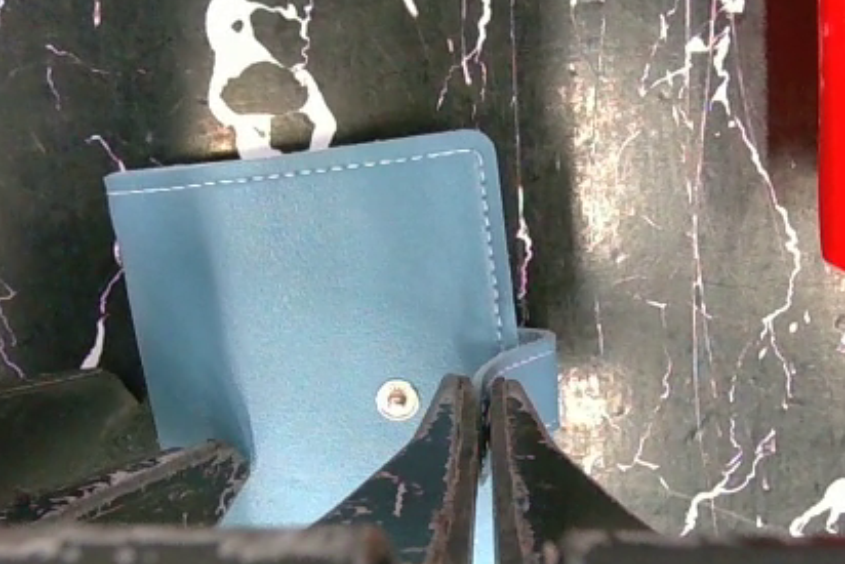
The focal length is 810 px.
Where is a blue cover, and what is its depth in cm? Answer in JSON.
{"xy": [298, 282], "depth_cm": 15.9}
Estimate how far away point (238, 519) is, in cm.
17.5
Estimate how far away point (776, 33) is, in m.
0.164
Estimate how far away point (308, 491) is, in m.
0.170
